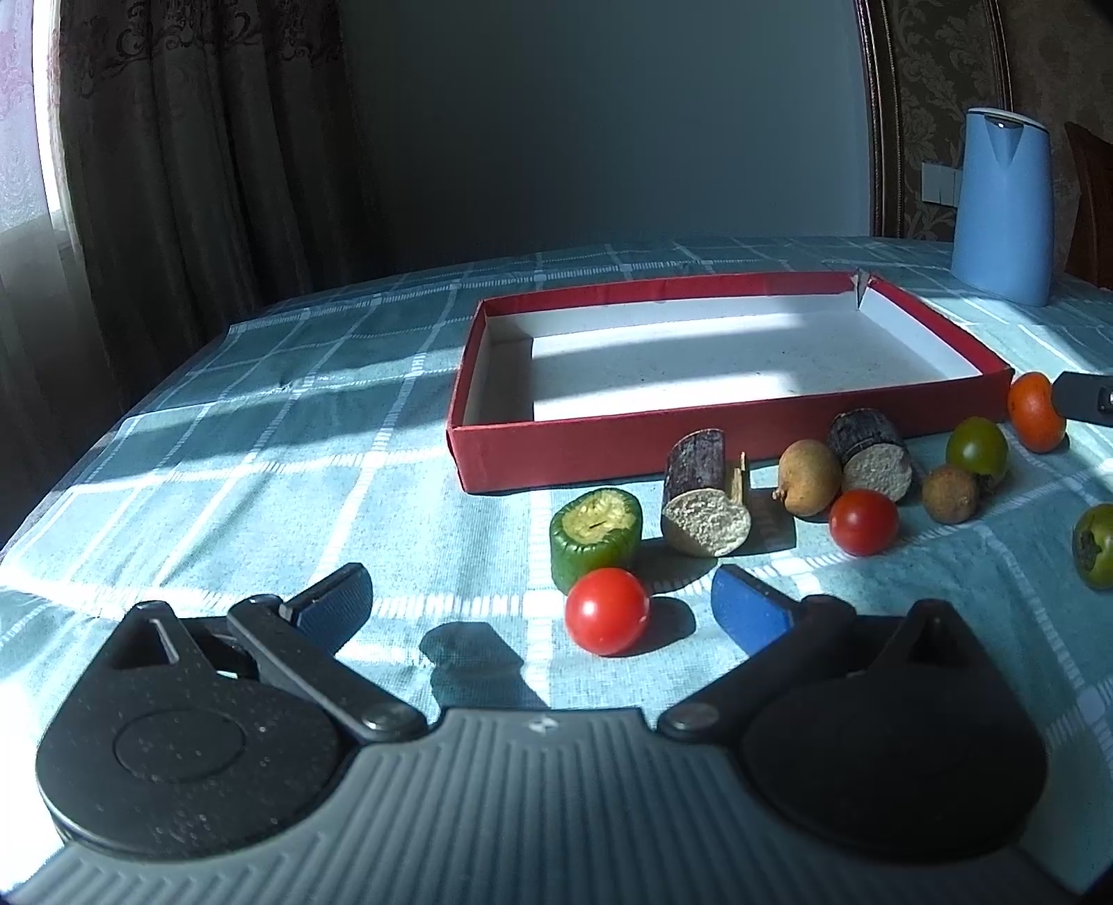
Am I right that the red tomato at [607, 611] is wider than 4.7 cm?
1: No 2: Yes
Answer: 1
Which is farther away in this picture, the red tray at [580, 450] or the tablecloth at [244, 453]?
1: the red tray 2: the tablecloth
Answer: 2
